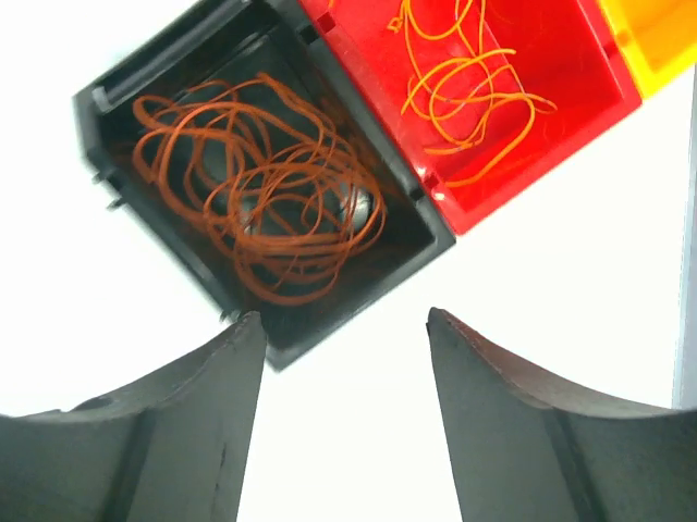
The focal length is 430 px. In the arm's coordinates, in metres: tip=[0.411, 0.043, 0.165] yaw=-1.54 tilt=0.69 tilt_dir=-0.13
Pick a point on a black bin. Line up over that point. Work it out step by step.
Black bin: at (327, 313)
Where the gripper would land: (323, 256)
Offset right in the picture ~ -0.002 m
Offset up in the picture ~ -0.022 m
Picture right, in the arm's axes = (cos(yaw), sin(yaw)) = (cos(-1.54), sin(-1.54)) = (0.031, -1.000)
Picture up, in the arm's axes = (-sin(yaw), cos(yaw)) = (1.000, 0.031)
Move = offset right * picture right + offset up * picture up = -0.002 * (0.031, -1.000) + (-0.022) * (1.000, 0.031) = (-0.022, 0.001) m
Target = tip + move = (0.411, 0.043) + (-0.022, 0.001) = (0.389, 0.044) m
Distance to move = sqrt((-0.022)**2 + 0.001**2) = 0.022 m
Lined up to begin with (within 0.02 m)? 0.022 >= 0.02, so no
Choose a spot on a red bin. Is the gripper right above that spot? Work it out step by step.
Red bin: at (572, 65)
Where the gripper would land: (323, 256)
Offset right in the picture ~ 0.134 m
Offset up in the picture ~ 0.108 m
Picture right, in the arm's axes = (cos(yaw), sin(yaw)) = (cos(-1.54), sin(-1.54)) = (0.031, -1.000)
Picture up, in the arm's axes = (-sin(yaw), cos(yaw)) = (1.000, 0.031)
Move = offset right * picture right + offset up * picture up = 0.134 * (0.031, -1.000) + 0.108 * (1.000, 0.031) = (0.112, -0.131) m
Target = tip + move = (0.411, 0.043) + (0.112, -0.131) = (0.523, -0.088) m
Distance to move = sqrt(0.112**2 + (-0.131)**2) = 0.172 m
Lined up (within 0.02 m)? 0.172 >= 0.02, so no
